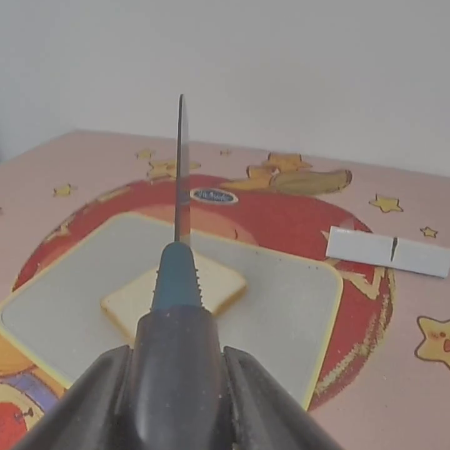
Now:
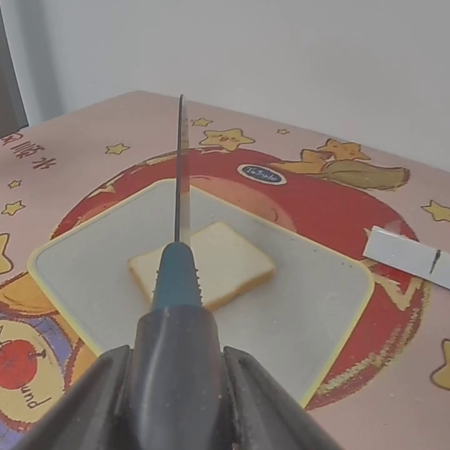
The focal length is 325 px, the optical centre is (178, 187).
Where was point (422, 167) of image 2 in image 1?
[361, 166]
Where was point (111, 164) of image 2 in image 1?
[61, 206]
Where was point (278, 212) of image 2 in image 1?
[237, 229]
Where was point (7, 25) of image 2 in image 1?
out of view
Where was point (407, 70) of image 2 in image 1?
[335, 79]
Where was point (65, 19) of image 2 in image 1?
out of view
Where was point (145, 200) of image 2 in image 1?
[103, 238]
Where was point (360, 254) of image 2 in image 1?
[323, 255]
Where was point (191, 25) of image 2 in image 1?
[123, 60]
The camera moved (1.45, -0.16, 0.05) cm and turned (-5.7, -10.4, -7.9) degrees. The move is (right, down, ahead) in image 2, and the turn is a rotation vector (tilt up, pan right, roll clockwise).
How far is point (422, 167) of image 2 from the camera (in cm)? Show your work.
Match in image 1: (361, 166)
Lens distortion: too large to triangulate
Depth by eye ≈ 38.1 cm
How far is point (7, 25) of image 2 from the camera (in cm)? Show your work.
Match in image 1: out of view, so can't triangulate
Depth by eye ≈ 116.7 cm
